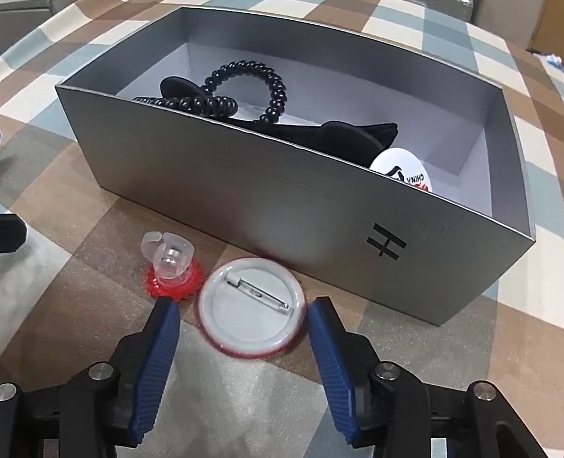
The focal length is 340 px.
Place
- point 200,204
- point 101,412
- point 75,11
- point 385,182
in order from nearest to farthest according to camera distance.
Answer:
point 101,412 < point 385,182 < point 200,204 < point 75,11

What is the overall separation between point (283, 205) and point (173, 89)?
0.085m

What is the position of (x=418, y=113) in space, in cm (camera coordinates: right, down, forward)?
(7.3, -6.0, 16.1)

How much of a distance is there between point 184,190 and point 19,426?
0.102 metres

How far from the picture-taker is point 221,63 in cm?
18.4

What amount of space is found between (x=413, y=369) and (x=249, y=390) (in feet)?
0.210

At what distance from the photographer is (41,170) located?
0.547ft

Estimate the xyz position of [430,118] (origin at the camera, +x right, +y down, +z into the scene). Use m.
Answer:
(0.080, -0.057, 0.160)

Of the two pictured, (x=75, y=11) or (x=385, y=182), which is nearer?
(x=385, y=182)

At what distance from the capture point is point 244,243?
14.1cm

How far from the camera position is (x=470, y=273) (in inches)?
3.87

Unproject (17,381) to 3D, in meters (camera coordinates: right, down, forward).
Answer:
(-0.108, 0.066, 0.099)

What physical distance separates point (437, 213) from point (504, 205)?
4.1 cm

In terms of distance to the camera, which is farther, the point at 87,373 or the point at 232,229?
the point at 232,229

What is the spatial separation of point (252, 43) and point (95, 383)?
17.5cm

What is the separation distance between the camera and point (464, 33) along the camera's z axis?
1.129 ft

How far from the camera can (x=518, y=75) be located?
0.956 ft

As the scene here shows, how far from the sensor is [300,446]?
0.333ft

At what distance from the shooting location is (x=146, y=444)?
0.096m

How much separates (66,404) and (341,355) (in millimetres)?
69

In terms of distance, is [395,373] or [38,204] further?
[38,204]

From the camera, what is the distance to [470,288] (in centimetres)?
10.4

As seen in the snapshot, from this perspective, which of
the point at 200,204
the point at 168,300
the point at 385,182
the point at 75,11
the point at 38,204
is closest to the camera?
the point at 385,182
